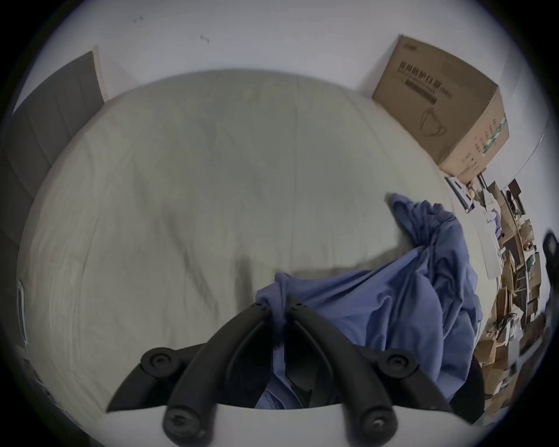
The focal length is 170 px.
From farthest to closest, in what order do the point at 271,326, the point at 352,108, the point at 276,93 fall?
the point at 352,108 > the point at 276,93 > the point at 271,326

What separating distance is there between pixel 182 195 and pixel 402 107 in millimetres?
958

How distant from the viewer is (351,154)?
0.261 metres

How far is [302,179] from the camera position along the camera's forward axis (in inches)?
8.01

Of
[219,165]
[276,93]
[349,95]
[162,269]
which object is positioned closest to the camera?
[162,269]

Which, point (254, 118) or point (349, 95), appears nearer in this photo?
point (254, 118)

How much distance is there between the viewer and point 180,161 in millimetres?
179

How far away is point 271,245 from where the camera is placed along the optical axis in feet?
0.512

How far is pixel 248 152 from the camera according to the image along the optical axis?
0.206 meters

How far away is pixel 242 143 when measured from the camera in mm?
212

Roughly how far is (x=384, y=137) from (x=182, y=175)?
19.20 inches

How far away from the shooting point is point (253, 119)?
0.250m

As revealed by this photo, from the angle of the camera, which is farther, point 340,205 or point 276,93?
point 276,93

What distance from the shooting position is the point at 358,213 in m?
0.199

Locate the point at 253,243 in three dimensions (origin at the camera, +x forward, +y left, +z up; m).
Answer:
(0.153, 0.025, -0.018)

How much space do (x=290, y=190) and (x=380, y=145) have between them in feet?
0.996

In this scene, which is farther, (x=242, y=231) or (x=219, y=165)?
(x=219, y=165)

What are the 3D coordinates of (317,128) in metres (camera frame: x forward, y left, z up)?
(0.277, -0.072, 0.183)

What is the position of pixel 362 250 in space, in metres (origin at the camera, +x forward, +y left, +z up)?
(0.176, -0.096, -0.030)

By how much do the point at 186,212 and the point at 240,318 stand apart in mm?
123

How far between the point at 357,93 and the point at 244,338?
987 millimetres

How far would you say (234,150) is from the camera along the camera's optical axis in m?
0.203
